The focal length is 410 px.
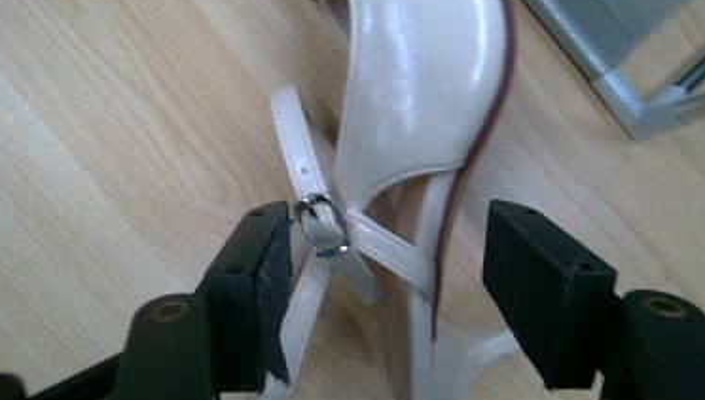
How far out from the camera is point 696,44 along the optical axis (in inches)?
7.71

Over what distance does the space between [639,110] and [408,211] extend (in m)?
0.131

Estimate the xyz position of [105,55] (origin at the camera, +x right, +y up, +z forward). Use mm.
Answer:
(-101, 59, 167)

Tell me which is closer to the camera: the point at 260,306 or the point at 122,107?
the point at 260,306

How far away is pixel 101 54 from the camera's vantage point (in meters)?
0.167

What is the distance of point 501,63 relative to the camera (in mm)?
112

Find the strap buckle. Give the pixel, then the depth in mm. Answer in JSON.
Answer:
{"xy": [323, 224], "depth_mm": 115}

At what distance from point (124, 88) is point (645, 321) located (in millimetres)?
185

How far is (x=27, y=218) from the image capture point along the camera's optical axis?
16.1 centimetres

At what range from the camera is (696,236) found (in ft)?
0.630

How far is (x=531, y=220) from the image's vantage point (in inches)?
3.49

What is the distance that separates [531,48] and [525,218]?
129 millimetres

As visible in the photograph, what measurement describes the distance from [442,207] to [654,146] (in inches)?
5.48

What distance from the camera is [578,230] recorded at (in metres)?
0.186

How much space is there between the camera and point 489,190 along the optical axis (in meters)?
0.182

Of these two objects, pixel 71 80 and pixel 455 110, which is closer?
pixel 455 110

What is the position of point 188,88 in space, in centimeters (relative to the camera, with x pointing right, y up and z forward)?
(-6.8, 4.6, 17.0)

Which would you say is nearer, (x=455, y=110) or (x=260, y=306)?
(x=260, y=306)
